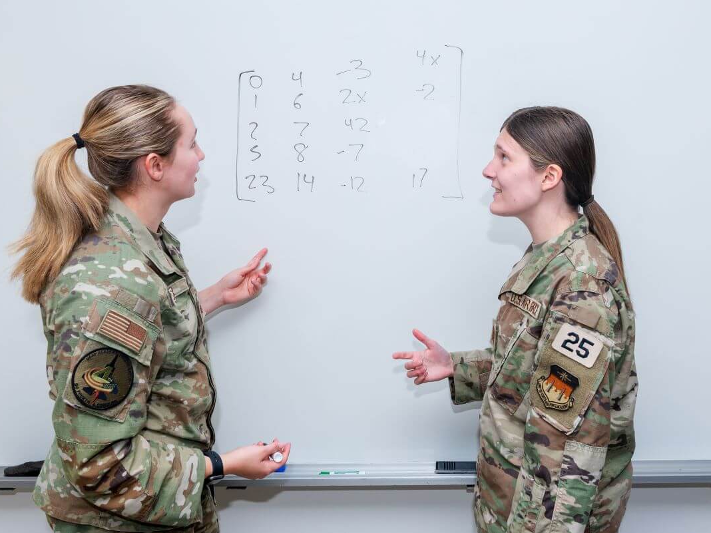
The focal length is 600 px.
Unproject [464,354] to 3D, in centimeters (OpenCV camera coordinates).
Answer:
(27, 22, 151)

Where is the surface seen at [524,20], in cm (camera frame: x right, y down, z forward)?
(43, -62, 153)

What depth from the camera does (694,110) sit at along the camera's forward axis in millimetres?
1570

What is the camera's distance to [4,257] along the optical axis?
1.54m

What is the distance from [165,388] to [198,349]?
0.11m

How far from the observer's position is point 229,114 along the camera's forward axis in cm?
152

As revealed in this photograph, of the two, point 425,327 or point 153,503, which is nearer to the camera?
point 153,503

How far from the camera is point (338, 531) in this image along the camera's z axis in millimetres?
1654

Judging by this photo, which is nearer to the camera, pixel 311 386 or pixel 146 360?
pixel 146 360

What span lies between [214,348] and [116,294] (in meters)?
0.61

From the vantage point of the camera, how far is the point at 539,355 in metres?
1.15

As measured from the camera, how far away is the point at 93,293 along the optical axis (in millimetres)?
990

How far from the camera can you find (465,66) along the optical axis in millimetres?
1529

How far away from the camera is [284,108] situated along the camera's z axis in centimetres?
152

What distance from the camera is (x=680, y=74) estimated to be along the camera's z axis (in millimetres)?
1563

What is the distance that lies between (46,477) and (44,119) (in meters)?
0.89

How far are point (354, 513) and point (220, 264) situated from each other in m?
0.77

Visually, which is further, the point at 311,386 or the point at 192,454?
the point at 311,386

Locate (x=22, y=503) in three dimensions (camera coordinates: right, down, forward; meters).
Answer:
(-0.91, 0.65, 1.62)

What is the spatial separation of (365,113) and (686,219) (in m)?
0.88

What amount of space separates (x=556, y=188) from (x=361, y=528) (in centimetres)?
105
